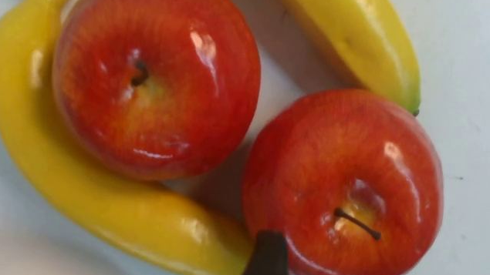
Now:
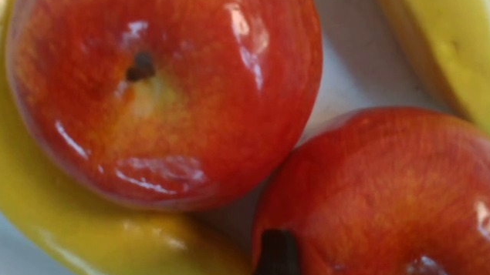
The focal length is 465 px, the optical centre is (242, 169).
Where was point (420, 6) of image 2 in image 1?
[319, 20]
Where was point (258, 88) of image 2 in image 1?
[214, 80]
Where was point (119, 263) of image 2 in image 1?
[141, 231]
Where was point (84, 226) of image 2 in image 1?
[113, 207]
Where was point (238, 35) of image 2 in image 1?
[195, 46]
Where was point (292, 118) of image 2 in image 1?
[240, 99]
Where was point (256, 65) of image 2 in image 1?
[210, 63]
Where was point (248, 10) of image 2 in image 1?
[200, 30]
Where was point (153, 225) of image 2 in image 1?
[163, 201]
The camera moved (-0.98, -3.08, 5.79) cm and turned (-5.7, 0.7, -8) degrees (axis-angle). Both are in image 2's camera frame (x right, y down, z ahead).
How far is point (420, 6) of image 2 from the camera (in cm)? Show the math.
Same point in image 1: (319, 20)
Lens distortion: small
Without the rotation = (319, 20) rotated by (5.7, -0.7, 8) degrees = (340, -20)
Disparity in x = 340 - 420 = -80 px
Pixels from centre = 340 - 242 = 98 px
Depth = (focal length · move right - pixels from centre · move ahead) / disparity = (465 · (-0.98) - 98 · 5.79) / (-80) = (-455.7 - 567.42) / (-80) = -1023.12 / (-80) = 12.8 cm
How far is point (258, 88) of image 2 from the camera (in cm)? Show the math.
Same point in image 1: (214, 80)
Lens distortion: small
Without the rotation = (214, 80) rotated by (5.7, -0.7, 8) degrees = (224, 27)
Disparity in y = 27 - 88 = -61 px
Pixels from centre = 27 - 169 = -142 px
Depth = (focal length · move down - pixels from centre · move ahead) / disparity = (465 · (-3.08) - (-142) · 5.79) / (-61) = (-1432.2 - (-822.18)) / (-61) = -610.02 / (-61) = 10.0 cm
